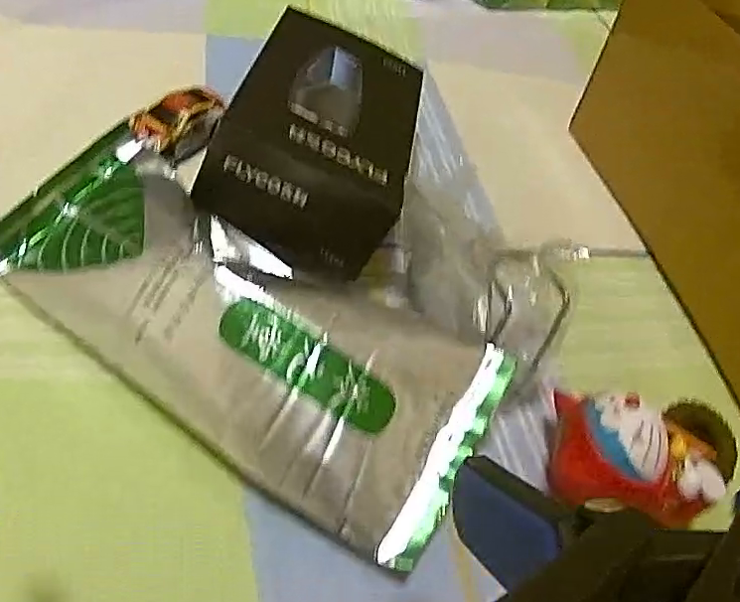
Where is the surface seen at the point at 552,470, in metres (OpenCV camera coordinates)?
(0.066, 0.059, 0.253)

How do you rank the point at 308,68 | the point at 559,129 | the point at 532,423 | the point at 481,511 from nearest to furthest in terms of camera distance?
the point at 481,511, the point at 532,423, the point at 308,68, the point at 559,129

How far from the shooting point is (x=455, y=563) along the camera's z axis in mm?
240

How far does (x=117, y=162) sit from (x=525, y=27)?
40.6cm

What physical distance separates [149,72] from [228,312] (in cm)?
20.7

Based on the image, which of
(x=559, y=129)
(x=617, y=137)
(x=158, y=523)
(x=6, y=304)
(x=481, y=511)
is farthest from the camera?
(x=559, y=129)

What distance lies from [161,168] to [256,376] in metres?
0.104

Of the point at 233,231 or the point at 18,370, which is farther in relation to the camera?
the point at 233,231

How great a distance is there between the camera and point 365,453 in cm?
23.1

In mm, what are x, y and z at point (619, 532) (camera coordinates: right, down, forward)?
(35, 31, 93)

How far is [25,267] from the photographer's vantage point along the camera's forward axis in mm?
256

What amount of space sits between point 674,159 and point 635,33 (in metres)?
0.080

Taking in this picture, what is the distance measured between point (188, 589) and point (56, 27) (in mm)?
333

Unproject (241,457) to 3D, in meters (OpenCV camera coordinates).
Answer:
(-0.040, 0.050, 0.231)

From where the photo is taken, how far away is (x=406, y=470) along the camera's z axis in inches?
9.12

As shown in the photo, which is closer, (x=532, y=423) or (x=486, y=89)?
(x=532, y=423)

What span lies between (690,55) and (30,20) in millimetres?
376

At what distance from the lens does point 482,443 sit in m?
0.280

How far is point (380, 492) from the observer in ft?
0.749

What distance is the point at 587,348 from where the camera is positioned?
1.100 feet

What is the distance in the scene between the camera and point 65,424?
23.1cm

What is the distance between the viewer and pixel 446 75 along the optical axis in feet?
1.538

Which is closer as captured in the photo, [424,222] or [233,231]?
[424,222]
